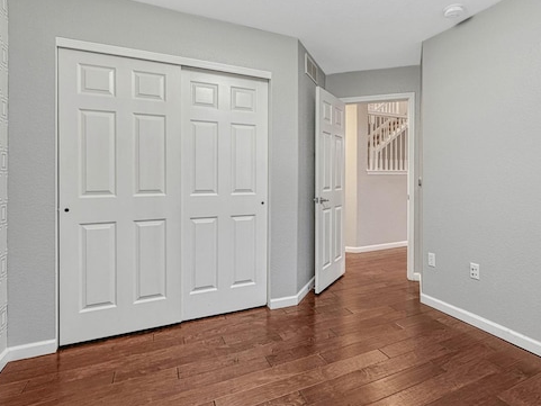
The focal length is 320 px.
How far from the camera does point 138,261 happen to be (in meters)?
2.42

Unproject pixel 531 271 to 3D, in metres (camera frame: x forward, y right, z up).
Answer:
(1.96, 1.70, -0.45)

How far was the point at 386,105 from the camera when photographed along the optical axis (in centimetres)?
518

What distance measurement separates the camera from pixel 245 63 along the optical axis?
2626 mm

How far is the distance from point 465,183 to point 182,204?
7.22ft

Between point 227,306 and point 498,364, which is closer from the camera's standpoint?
point 498,364

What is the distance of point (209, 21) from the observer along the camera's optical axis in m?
2.51

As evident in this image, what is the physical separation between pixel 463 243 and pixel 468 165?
611 mm

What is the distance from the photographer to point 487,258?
224 centimetres

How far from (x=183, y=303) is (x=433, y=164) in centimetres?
237

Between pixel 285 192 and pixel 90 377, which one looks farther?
pixel 285 192

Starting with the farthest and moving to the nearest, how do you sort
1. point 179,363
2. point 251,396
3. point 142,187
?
point 142,187, point 179,363, point 251,396

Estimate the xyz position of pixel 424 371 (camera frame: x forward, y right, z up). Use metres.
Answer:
(1.79, 0.89, -0.97)

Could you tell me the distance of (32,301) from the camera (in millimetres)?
2152

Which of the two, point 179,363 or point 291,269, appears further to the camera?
point 291,269

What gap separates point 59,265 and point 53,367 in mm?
597

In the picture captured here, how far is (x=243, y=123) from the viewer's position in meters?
2.70

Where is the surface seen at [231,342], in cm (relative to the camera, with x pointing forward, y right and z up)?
(224, -26, -95)

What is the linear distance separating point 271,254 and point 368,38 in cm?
206

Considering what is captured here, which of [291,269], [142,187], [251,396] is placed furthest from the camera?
[291,269]

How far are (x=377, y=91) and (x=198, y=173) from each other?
7.40 feet

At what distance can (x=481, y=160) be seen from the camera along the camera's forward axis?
2.27 metres

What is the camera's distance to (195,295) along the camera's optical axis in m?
2.61
